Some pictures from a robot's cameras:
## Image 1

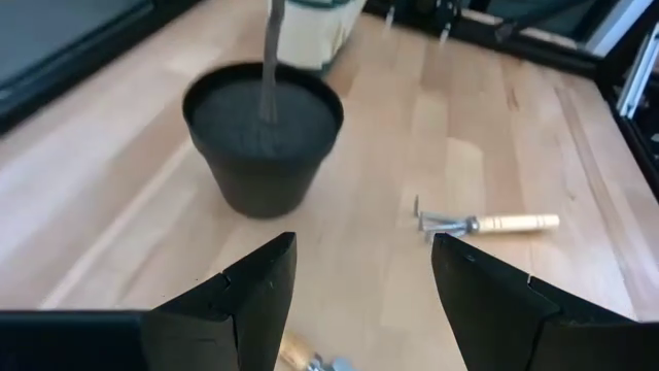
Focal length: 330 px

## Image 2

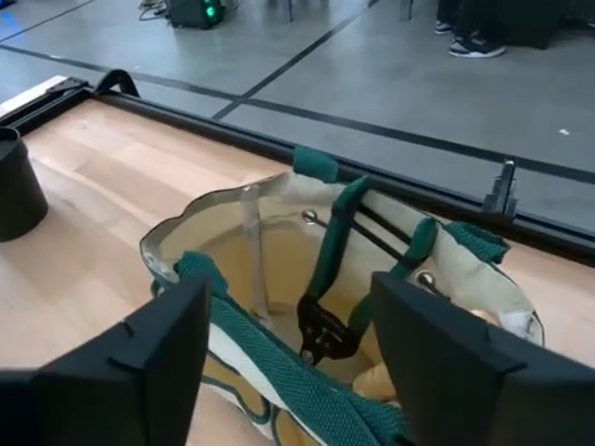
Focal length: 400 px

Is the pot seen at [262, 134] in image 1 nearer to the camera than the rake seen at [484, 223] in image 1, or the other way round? The pot
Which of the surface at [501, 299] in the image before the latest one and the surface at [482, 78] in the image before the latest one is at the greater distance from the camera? The surface at [482, 78] in the image before the latest one
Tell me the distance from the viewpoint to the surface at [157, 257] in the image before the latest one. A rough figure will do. Approximately 270 mm
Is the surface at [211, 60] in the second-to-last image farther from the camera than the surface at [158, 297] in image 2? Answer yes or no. Yes
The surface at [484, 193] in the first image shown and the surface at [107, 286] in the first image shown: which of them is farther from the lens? The surface at [484, 193] in the first image shown
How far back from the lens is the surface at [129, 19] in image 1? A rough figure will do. Approximately 474 mm
